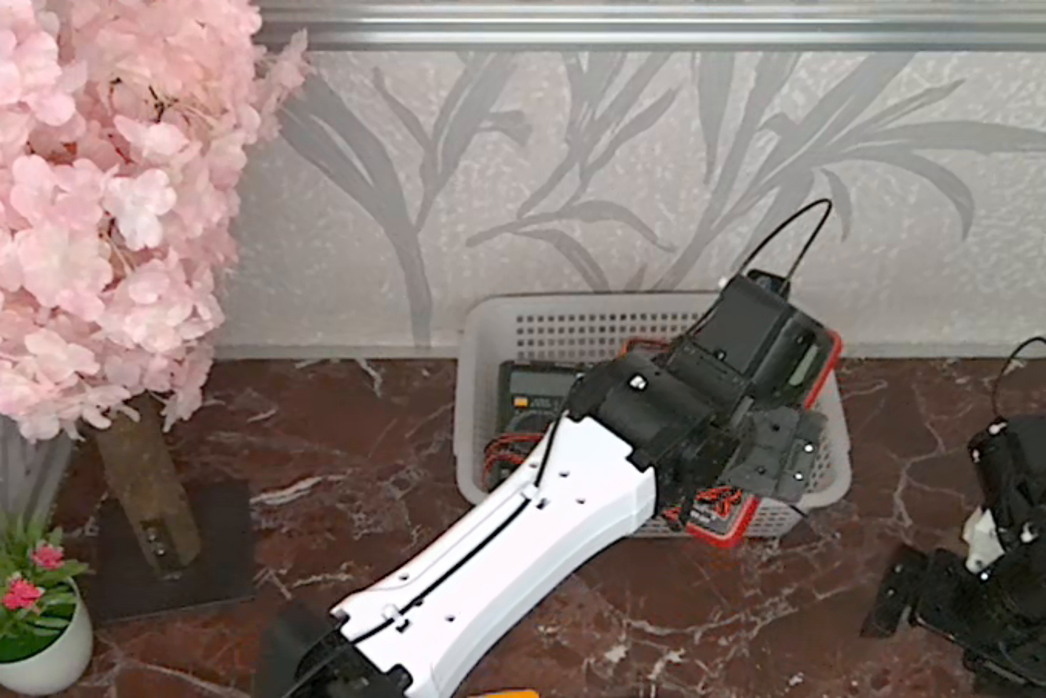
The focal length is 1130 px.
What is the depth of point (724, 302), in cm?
67.5
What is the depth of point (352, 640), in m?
0.55
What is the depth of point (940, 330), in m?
1.27
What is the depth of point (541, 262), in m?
1.19
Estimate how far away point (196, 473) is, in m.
1.14
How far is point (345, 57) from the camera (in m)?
1.01
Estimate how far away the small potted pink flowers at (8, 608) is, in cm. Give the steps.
Edge pixels: (3, 520), (12, 695)
Real size ~ 14.6 cm
Size in the image = sqrt((12 - 3)**2 + (695 - 520)**2) = 175 px
Distance = focal length * real size / size in the image = 1130 * 14.6 / 175 = 94.3 cm
